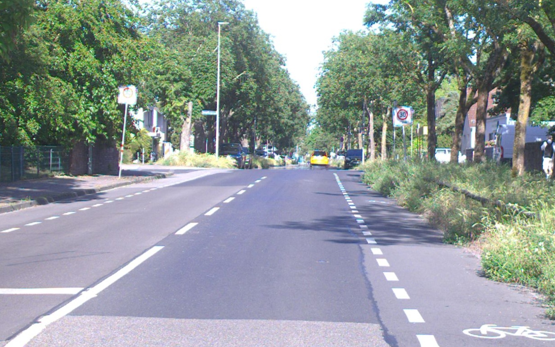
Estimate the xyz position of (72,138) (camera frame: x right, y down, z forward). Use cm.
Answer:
(-745, -126, 5689)

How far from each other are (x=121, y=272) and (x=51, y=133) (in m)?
40.7

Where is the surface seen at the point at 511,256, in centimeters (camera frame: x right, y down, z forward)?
(257, 91, 1704)

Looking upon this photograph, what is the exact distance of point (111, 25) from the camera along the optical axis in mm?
55136

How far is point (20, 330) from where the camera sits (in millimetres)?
11499

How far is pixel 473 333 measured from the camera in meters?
11.9

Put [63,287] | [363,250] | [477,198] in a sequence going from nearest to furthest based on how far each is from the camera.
1. [63,287]
2. [363,250]
3. [477,198]

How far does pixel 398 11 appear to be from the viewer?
5849 centimetres

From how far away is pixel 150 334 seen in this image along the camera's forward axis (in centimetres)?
1133

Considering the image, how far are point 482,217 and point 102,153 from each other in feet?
127

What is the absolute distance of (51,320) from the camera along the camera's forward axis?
38.9 ft

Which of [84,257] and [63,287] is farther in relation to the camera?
[84,257]

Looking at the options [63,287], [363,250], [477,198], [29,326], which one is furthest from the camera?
[477,198]

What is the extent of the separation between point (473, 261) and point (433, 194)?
50.3 ft

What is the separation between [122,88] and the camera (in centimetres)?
5683

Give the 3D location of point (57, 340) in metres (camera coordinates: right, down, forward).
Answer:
(-1.54, 1.16, 10.93)

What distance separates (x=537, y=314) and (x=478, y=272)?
442 cm

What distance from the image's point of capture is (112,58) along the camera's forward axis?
2158 inches

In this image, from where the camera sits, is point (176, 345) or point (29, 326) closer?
point (176, 345)

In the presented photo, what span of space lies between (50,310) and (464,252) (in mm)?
9102

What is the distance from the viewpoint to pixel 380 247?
841 inches

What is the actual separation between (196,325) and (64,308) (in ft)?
5.20
